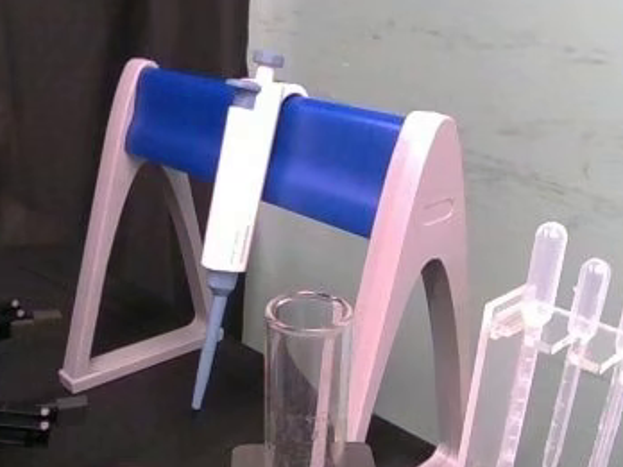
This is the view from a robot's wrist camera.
Query: Find the depth of the spot at pixel (315,444). Give it in meters. Round it. Number only.
Result: 0.14
Query: Judge whether the spot at pixel (546,258) lies more than 0.25 meters away from the camera.
Result: yes
Query: Compute the depth of the spot at pixel (355,165) in camera coordinates. Give it in meters. Round it. Number only.
Result: 0.40
Query: camera to the spot at pixel (156,262) longer than camera to the spot at pixel (443,330)?
Result: yes
Query: Need depth of the spot at pixel (262,102) from the camera. Give it in meters. Round it. Number only.
Result: 0.42
Query: Depth estimate for the spot at pixel (443,310), please. Give it in meters. Round it. Number only.
Result: 0.44
